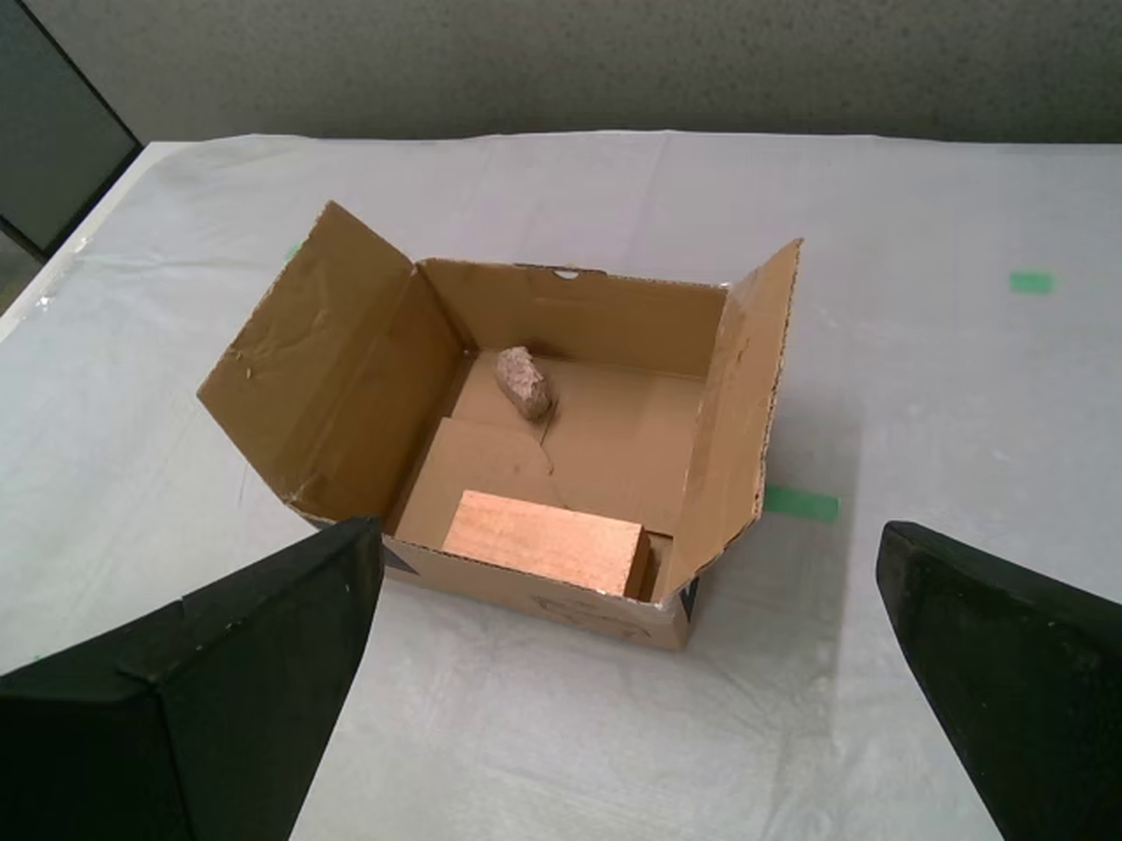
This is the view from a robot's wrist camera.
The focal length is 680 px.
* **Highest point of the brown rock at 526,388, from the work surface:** 4 centimetres
